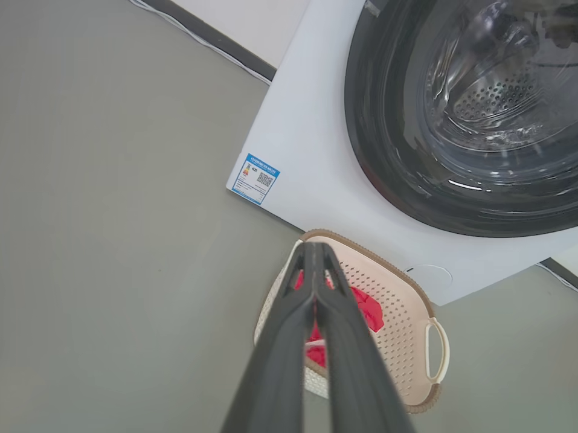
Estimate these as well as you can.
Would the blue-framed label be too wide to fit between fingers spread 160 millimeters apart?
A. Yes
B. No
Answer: B.
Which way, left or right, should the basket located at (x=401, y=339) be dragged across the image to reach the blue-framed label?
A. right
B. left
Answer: B.
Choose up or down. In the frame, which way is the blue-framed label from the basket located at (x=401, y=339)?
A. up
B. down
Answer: A.
